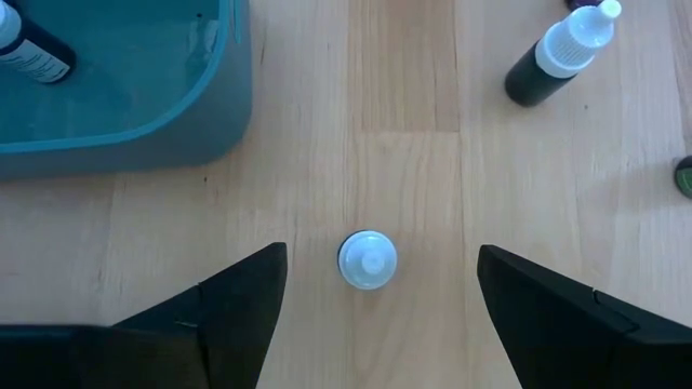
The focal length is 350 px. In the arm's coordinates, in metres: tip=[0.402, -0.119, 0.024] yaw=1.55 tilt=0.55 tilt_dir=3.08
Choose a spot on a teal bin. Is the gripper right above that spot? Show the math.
Teal bin: at (147, 109)
Spot straight below the gripper: (381, 258)
Error right in the image ≈ -0.092 m
Error up in the image ≈ 0.061 m
Image right, in the arm's axes = (cos(yaw), sin(yaw)) = (cos(1.55), sin(1.55)) = (0.021, 1.000)
Image up, in the arm's axes = (-sin(yaw), cos(yaw)) = (-1.000, 0.021)
Move = error right × image right + error up × image up = -0.092 × (0.021, 1.000) + 0.061 × (-1.000, 0.021) = (-0.063, -0.091) m
New position = tip + move = (0.402, -0.119) + (-0.063, -0.091) = (0.339, -0.210) m
Distance to move = √((-0.063)² + (-0.091)²) = 0.111 m
Lined up (within 0.02 m)? 0.111 ≥ 0.02, so no
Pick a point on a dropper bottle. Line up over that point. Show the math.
Dropper bottle: at (560, 55)
Spot straight below the gripper: (381, 258)
Error right in the image ≈ 0.060 m
Error up in the image ≈ 0.065 m
Image right, in the arm's axes = (cos(yaw), sin(yaw)) = (cos(1.55), sin(1.55)) = (0.021, 1.000)
Image up, in the arm's axes = (-sin(yaw), cos(yaw)) = (-1.000, 0.021)
Move = error right × image right + error up × image up = 0.060 × (0.021, 1.000) + 0.065 × (-1.000, 0.021) = (-0.064, 0.061) m
New position = tip + move = (0.402, -0.119) + (-0.064, 0.061) = (0.338, -0.058) m
Distance to move = √((-0.064)² + 0.061²) = 0.088 m
Lined up before the move (within 0.02 m)? 0.088 ≥ 0.02, so no
